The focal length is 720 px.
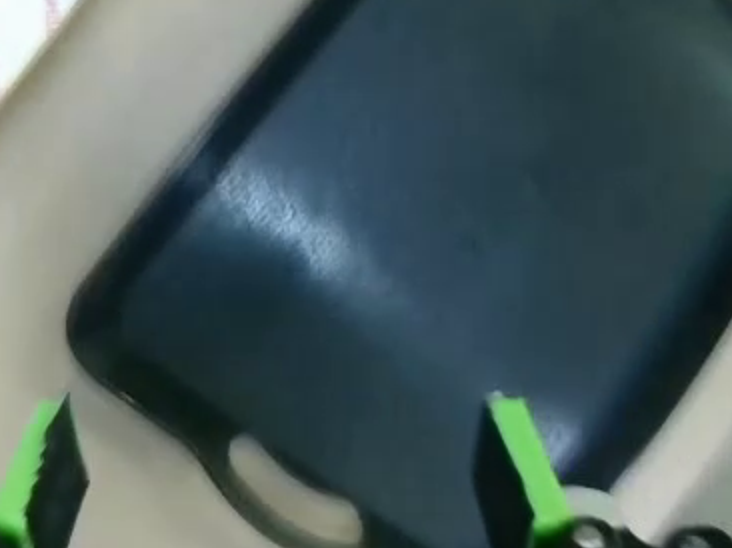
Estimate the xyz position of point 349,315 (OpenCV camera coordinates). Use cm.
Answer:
(-0.8, 2.0, 34.7)

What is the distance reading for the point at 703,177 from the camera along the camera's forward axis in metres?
0.39

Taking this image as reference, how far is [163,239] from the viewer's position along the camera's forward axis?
31.8 centimetres

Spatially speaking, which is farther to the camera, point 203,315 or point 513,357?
point 513,357

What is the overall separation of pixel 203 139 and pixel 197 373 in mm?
110

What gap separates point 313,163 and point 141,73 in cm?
9.0

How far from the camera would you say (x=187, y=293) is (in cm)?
32.6

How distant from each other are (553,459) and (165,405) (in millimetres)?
213

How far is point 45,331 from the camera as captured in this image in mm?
320

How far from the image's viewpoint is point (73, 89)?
1.003 feet

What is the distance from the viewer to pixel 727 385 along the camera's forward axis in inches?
16.59

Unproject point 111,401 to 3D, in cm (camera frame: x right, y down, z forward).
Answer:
(-12.2, 6.3, 33.3)

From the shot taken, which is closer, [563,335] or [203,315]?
[203,315]

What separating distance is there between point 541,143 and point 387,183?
0.277 feet

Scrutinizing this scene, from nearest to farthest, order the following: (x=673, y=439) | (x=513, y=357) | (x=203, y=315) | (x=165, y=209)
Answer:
1. (x=165, y=209)
2. (x=203, y=315)
3. (x=513, y=357)
4. (x=673, y=439)

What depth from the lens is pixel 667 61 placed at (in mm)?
372

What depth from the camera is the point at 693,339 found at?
38.5 centimetres

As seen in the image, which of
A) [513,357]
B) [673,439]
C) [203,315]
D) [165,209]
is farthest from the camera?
[673,439]

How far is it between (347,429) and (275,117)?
0.16 meters

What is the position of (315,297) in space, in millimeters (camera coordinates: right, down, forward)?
(-24, 11, 341)

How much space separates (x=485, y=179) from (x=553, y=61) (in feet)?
0.24

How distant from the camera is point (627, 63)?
1.198 feet
